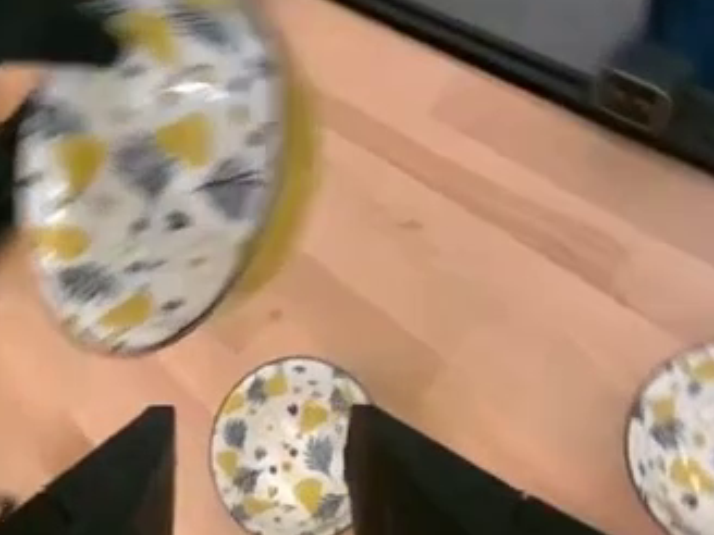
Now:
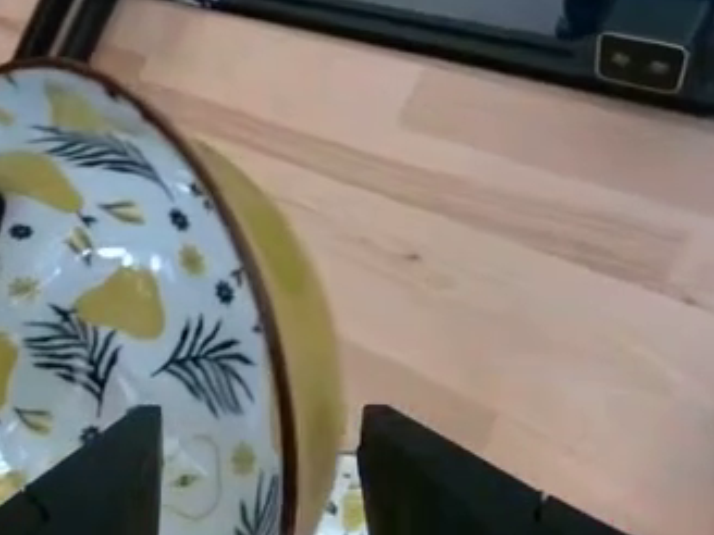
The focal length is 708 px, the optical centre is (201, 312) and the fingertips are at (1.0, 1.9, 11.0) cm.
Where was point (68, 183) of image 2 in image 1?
[173, 43]
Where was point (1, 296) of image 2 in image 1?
[106, 115]
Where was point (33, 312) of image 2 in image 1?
[126, 130]
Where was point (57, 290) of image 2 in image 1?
[144, 119]
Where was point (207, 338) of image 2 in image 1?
[235, 169]
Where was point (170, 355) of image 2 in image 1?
[208, 180]
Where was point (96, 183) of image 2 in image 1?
[193, 47]
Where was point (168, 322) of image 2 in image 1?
[213, 157]
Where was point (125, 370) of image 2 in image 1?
[176, 185]
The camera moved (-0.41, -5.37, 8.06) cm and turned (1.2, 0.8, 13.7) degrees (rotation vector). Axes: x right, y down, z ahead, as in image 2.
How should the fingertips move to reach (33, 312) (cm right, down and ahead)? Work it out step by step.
Same point in image 1: (126, 130)
Lens distortion: small
With the camera's turn undone = (126, 130) rotated by (-1.2, -0.8, -13.7) degrees = (77, 169)
Parallax in y = 169 - 312 = -143 px
Pixels from centre = 169 - 312 = -143 px
Depth = (focal length × move down - pixels from centre × move ahead) / parallax = (708 × (-5.37) - (-143) × 8.06) / (-143) = (-3801.96 - (-1152.58)) / (-143) = -2649.38 / (-143) = 18.5 cm
Right of the camera = (x - centre x) × depth / focal length = (33 - 201) × 18.5 / 708 = -4.4 cm
Down from the camera = (y - centre y) × depth / focal length = (312 - 312) × 18.5 / 708 = 0.0 cm
Offset = (right, down, depth) - fingertips = (-4.4, 0.0, 18.5) - (1.0, 1.9, 11.0) = (-5.4, -1.9, 7.5) cm
Between the fingers? no
